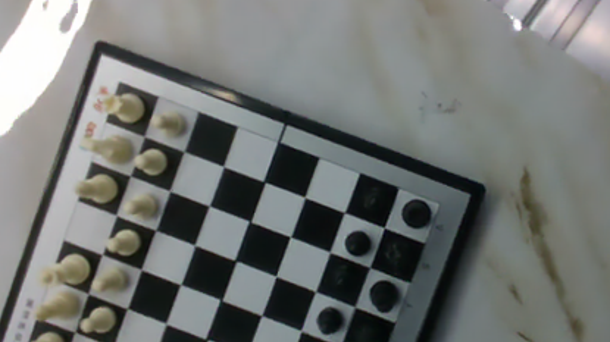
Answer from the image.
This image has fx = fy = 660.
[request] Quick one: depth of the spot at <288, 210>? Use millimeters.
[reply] 352 mm
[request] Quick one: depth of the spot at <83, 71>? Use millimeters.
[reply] 383 mm
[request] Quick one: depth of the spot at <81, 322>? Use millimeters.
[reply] 348 mm
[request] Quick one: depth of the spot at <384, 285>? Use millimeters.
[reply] 341 mm
